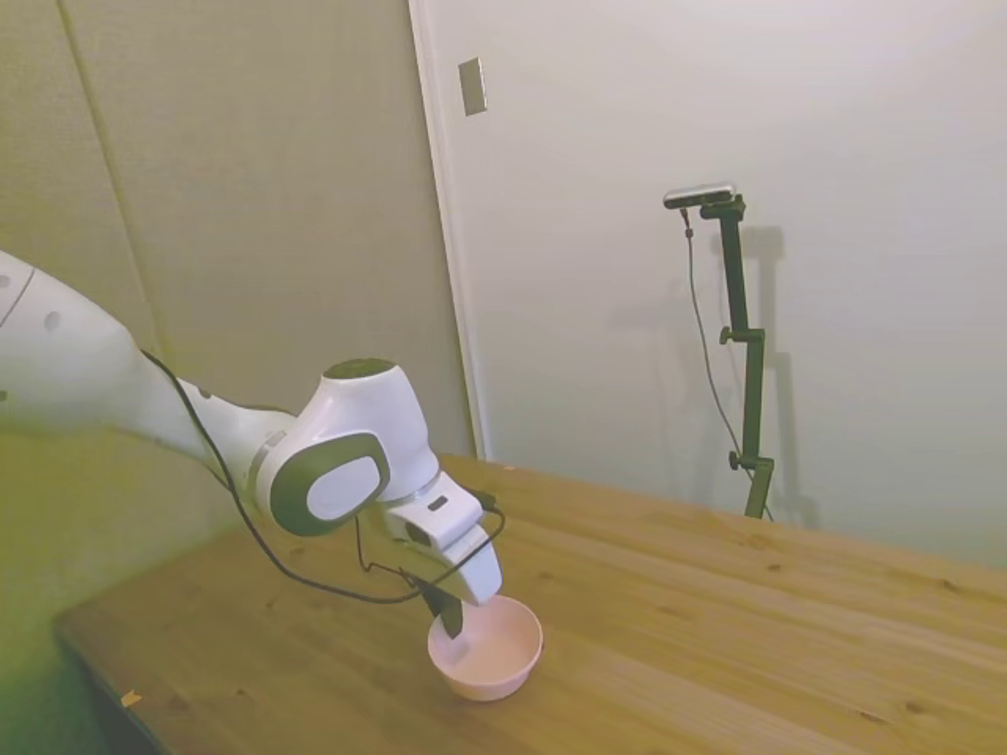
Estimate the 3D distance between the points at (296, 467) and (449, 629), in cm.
30.6
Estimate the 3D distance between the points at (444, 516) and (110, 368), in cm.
30.7
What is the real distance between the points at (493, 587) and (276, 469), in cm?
24.4
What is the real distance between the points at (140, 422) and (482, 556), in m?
0.330
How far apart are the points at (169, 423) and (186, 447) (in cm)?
3.1
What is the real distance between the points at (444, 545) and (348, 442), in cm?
13.5
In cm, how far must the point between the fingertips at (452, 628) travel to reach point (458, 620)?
1.7
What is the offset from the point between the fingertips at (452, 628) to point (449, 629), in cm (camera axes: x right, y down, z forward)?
-0.2, -0.6, -1.8
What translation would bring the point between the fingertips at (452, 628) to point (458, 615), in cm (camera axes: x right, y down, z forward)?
0.8, -1.9, -1.2
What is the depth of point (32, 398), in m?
0.386
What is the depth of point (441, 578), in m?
0.640
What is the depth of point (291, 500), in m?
0.518
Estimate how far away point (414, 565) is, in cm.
67.3
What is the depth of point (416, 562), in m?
0.666
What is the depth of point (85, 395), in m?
0.409
